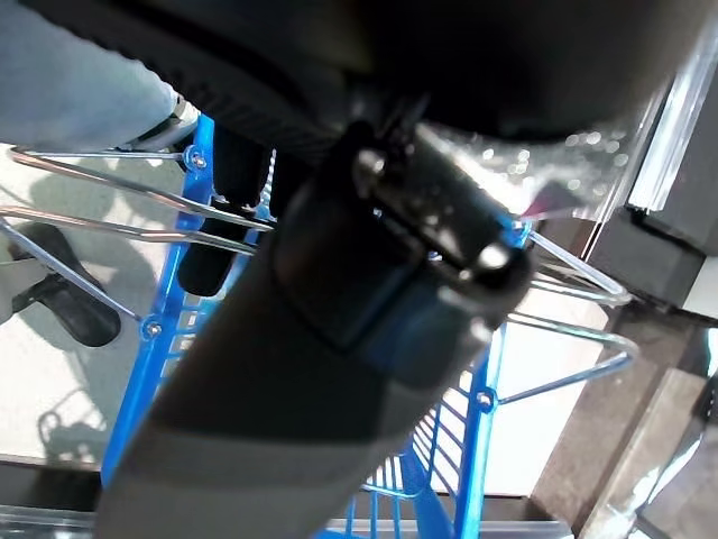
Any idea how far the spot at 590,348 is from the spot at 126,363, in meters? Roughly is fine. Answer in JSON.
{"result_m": 1.03}

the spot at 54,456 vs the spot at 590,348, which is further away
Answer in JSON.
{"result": "spot at 590,348"}

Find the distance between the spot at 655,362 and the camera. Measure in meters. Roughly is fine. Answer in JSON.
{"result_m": 0.78}

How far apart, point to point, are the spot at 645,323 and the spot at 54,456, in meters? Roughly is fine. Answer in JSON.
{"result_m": 1.21}

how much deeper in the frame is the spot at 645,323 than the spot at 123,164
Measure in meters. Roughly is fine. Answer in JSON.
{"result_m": 0.35}

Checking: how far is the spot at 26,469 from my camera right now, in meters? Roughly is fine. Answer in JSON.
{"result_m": 0.51}

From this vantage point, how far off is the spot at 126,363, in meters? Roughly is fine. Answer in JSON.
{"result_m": 0.52}

